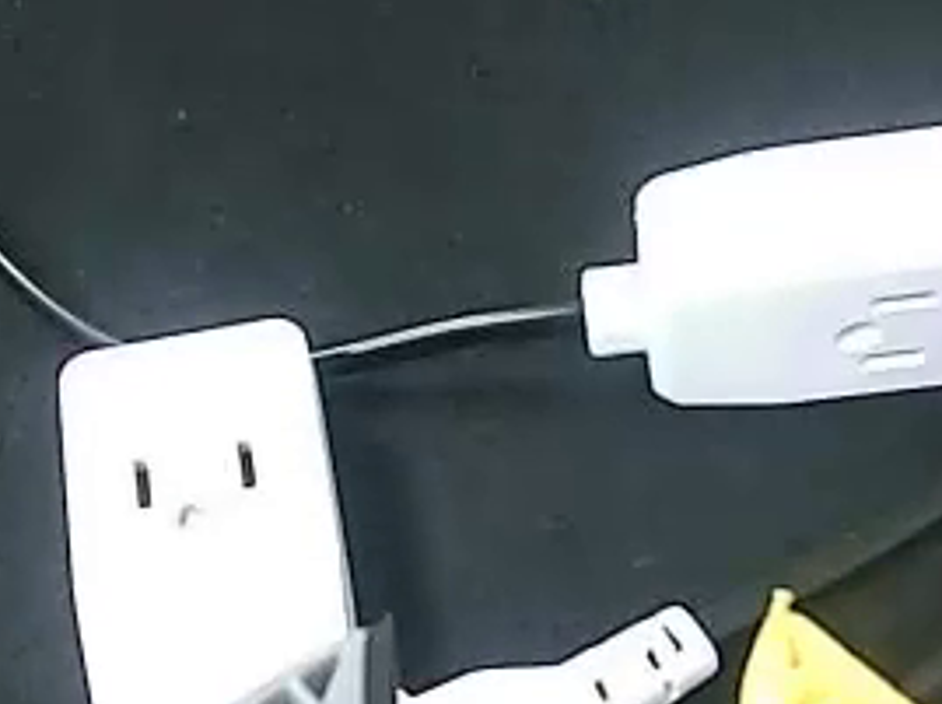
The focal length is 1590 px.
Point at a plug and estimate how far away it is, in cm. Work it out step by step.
Location: (898, 260)
Edge pixels: (816, 142), (844, 393)
Apparent span = sqrt((844 - 816)^2 + (393 - 142)^2) = 253 px
True span ≈ 3.1 cm
Depth = focal length * true span / apparent span = 1590 * 3.1 / 253 = 19.5 cm
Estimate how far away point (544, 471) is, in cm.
19.7
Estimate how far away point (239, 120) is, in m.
0.228
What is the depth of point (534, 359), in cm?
20.5
